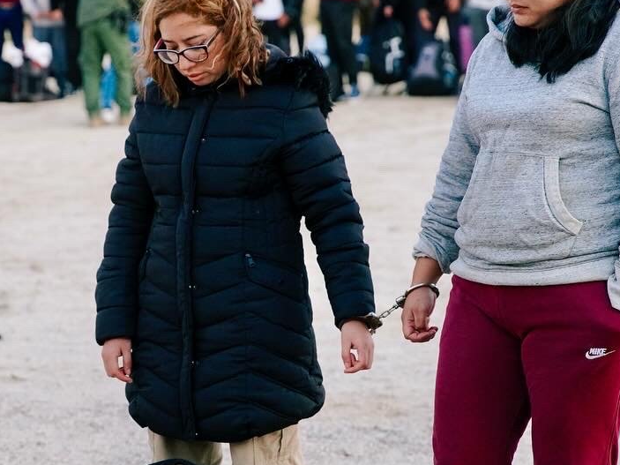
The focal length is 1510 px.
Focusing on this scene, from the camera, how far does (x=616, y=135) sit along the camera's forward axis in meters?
3.69

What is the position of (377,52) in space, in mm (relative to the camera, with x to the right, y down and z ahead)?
(797, -2127, 18055)

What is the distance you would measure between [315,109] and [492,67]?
1.66 feet

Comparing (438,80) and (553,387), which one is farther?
(438,80)

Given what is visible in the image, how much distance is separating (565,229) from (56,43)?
16292mm

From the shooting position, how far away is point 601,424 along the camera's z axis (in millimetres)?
3782

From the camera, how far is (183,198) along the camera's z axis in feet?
13.3

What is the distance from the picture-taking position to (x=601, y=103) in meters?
3.68

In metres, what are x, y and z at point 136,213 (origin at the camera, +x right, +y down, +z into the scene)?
(-0.49, -0.05, 4.23)

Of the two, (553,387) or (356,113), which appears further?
(356,113)

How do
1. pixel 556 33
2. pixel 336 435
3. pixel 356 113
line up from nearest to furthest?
pixel 556 33
pixel 336 435
pixel 356 113

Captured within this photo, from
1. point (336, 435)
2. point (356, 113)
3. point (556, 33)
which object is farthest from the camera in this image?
point (356, 113)

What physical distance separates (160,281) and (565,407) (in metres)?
1.13

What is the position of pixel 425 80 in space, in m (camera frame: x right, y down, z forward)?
(1.34, -1.77, 17.82)

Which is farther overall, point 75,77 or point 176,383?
point 75,77

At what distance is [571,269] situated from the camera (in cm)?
373

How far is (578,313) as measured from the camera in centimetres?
372

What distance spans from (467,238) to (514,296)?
0.20m

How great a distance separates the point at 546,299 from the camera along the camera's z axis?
377cm

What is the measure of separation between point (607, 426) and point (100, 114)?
13.5 metres

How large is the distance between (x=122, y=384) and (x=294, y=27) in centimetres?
1149

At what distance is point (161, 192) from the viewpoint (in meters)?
4.11

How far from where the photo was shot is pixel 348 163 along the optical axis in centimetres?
1386
